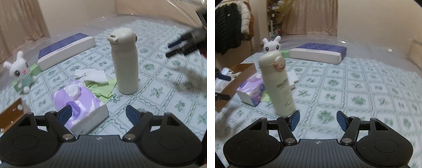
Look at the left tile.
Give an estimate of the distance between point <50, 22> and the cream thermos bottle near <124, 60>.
1.285 meters
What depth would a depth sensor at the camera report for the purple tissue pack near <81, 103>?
0.227 meters
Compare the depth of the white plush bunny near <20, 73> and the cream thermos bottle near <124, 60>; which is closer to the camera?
The cream thermos bottle
